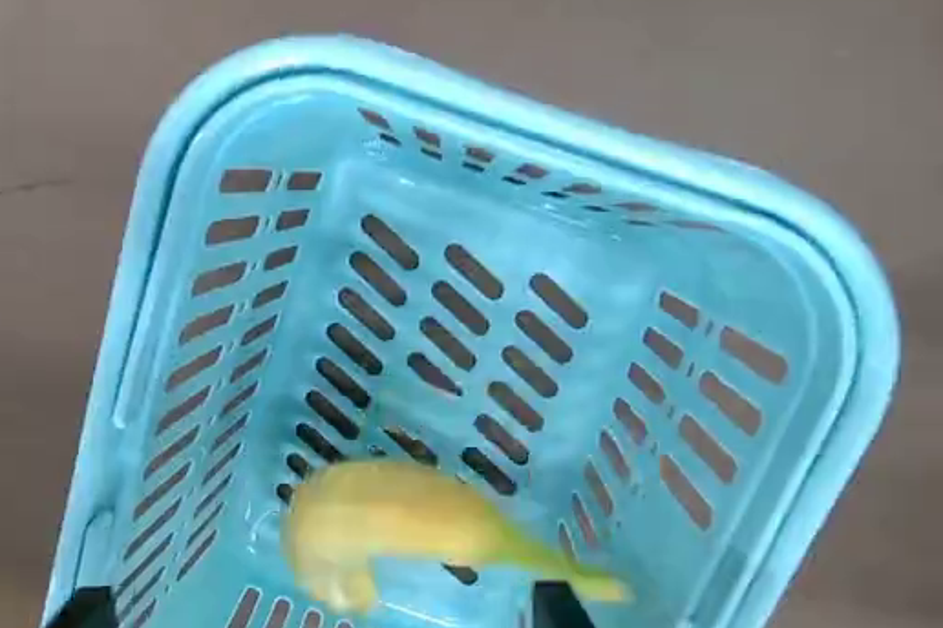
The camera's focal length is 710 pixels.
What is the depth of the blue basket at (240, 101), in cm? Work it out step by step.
Actual span ≈ 20.2 cm
Opposite edges: (94, 381), (816, 534)
Apparent span = sqrt((816 - 94)^2 + (534 - 381)^2) = 738 px
Distance from the camera = focal length * actual span / apparent span = 710 * 20.2 / 738 = 19.4 cm
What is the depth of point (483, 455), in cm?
34.8
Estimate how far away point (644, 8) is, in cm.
29.6
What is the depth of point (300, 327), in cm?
34.3
